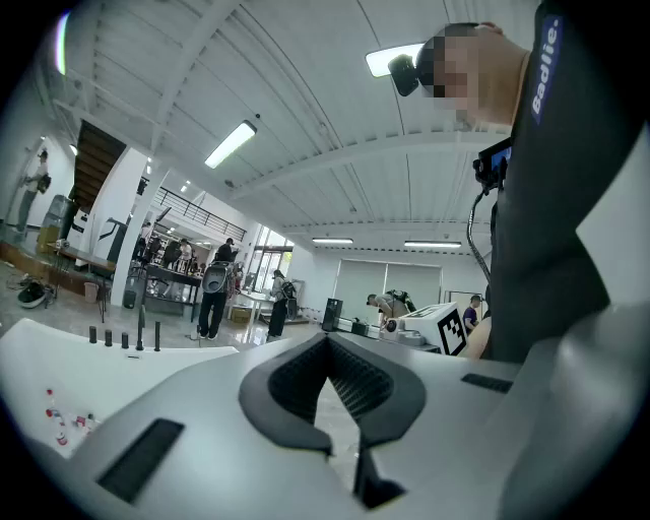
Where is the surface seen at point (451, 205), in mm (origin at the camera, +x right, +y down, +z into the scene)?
(2131, -899, 2098)

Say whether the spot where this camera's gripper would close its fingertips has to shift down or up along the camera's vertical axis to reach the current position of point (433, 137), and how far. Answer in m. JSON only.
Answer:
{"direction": "up", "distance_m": 1.310}

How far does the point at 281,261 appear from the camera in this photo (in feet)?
16.877

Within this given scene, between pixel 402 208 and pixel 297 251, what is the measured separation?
4.286m

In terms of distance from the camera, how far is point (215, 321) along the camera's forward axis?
2020 mm

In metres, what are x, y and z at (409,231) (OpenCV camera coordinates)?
(1.775, -0.582, 2.978)

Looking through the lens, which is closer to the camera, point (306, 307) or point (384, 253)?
point (384, 253)

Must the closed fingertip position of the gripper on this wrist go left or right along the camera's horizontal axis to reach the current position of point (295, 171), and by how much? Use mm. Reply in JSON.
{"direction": "left", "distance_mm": 454}

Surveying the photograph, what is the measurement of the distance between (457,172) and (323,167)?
1796mm

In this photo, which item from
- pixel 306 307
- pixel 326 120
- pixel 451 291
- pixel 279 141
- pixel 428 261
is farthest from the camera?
pixel 306 307

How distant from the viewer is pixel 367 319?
15.726ft

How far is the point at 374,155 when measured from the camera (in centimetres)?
153.7

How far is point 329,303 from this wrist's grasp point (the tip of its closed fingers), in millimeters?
4966

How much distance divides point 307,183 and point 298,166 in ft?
1.582

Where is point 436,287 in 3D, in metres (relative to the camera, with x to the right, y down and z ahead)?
(3.384, 0.901, 4.070)

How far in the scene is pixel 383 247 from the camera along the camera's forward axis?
15.242ft

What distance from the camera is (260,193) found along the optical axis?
9.975ft

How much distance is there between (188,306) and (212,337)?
0.940 meters

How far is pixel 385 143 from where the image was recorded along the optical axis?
4.632ft

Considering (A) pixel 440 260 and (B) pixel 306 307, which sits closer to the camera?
(A) pixel 440 260

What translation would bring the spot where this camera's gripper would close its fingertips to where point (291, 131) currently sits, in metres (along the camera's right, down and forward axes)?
(-0.419, -1.613, 1.432)

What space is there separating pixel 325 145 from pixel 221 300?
2.647 meters

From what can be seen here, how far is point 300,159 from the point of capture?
200.2 centimetres

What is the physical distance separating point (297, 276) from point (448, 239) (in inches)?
197.41

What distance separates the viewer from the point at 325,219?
3731 millimetres

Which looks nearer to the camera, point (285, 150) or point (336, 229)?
point (285, 150)

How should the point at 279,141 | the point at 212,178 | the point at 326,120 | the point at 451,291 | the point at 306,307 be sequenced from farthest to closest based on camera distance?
the point at 306,307
the point at 451,291
the point at 212,178
the point at 279,141
the point at 326,120
